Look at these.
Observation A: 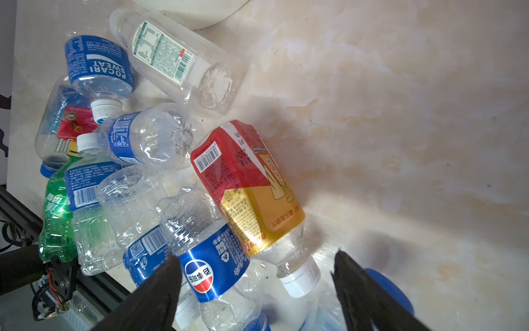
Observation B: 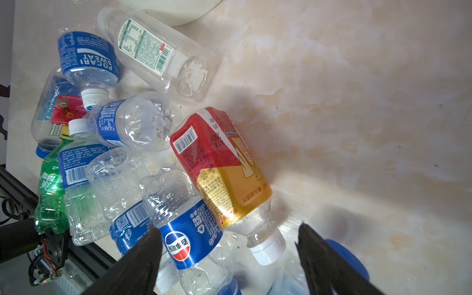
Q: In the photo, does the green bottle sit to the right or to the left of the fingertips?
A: left
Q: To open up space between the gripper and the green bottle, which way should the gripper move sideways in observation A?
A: right
